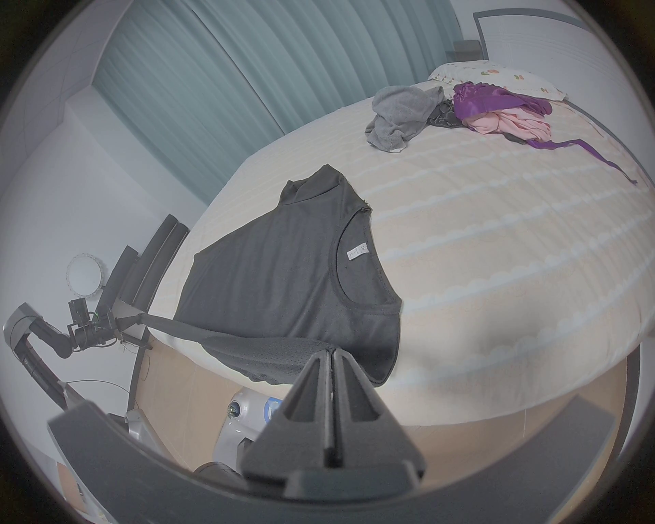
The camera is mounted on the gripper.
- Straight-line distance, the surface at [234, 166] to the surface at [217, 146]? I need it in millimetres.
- About 291 mm apart.
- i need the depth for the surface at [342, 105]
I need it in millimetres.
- Depth: 1150 mm.
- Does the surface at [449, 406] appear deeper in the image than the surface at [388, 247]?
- No
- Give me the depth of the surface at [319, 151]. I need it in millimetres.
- Its depth is about 571 mm.
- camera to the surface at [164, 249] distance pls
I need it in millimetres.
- It's 1652 mm away.
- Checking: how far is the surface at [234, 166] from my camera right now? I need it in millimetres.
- Roughly 1721 mm from the viewpoint.
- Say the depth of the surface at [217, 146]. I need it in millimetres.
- It's about 1500 mm away.
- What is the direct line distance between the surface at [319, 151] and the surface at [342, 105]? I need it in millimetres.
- About 1064 mm.
